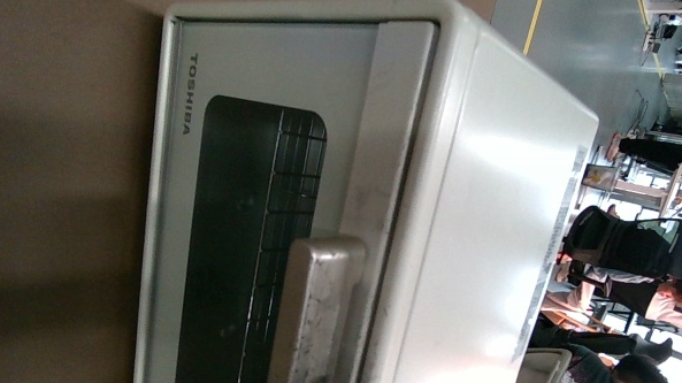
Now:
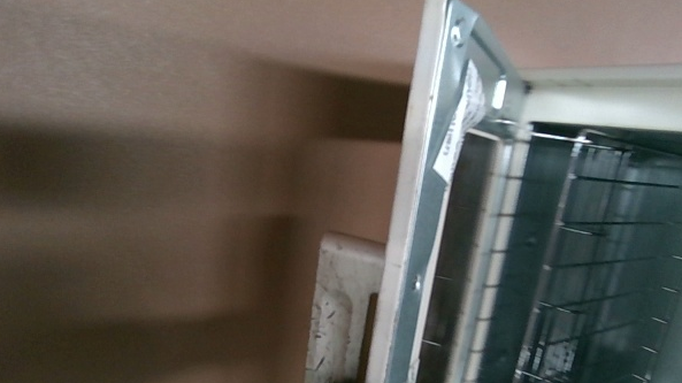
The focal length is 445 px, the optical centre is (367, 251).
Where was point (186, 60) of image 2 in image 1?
out of view
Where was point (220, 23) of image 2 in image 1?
out of view
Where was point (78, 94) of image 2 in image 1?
out of view
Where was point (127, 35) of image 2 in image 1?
out of view
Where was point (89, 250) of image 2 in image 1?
out of view
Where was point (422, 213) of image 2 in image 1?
moved
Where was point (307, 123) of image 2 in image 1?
out of view
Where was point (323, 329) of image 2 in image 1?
moved
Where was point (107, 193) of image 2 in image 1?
out of view
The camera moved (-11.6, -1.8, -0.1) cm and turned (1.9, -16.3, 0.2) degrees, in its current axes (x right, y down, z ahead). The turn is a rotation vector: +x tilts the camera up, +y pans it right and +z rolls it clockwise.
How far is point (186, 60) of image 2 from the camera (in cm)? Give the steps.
In image 1: out of view, so can't triangulate
Estimated depth ≈ 18.6 cm
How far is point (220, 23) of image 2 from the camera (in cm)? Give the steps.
In image 1: out of view, so can't triangulate
Estimated depth ≈ 18.9 cm
